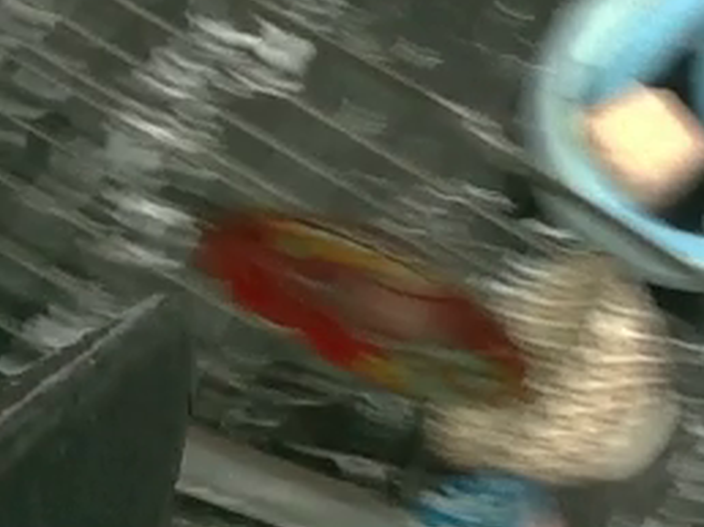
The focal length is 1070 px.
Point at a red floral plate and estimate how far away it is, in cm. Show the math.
Location: (372, 309)
Edge pixels: (222, 217), (519, 401)
Size in pixels = sqrt((519 - 222)^2 + (401 - 217)^2) = 349 px
True size ≈ 14.4 cm
Distance from the camera = focal length * true size / size in pixels = 1070 * 14.4 / 349 = 44.1 cm
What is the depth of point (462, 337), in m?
0.441
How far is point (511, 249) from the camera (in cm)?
61.1
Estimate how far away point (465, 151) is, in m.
0.639
